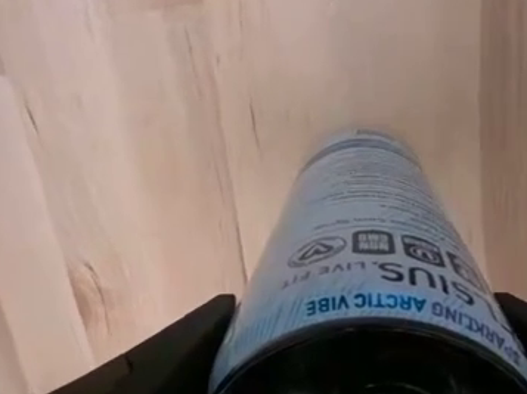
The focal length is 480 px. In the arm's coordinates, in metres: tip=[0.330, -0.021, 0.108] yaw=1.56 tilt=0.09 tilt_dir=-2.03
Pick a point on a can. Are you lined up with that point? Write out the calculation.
Can: pixel (374, 384)
Going straight down, the gripper lands at: (369, 312)
Gap right in the image ≈ 0.000 m
Gap up in the image ≈ 0.009 m, after correcting for the viewing angle (in raw pixels, the point is below the landing spot)
Image right, in the arm's axes = (cos(yaw), sin(yaw)) = (cos(1.56), sin(1.56)) = (0.011, 1.000)
Image up, in the arm's axes = (-sin(yaw), cos(yaw)) = (-1.000, 0.011)
Move = gap right × image right + gap up × image up = 0.000 × (0.011, 1.000) + 0.009 × (-1.000, 0.011) = (-0.009, 0.000) m
Goal = tip + move = (0.330, -0.021) + (-0.009, 0.000) = (0.321, -0.021) m
Distance to move = √((-0.009)² + 0.000²) = 0.009 m
Lined up (within 0.02 m)? 0.009 < 0.02, so yes
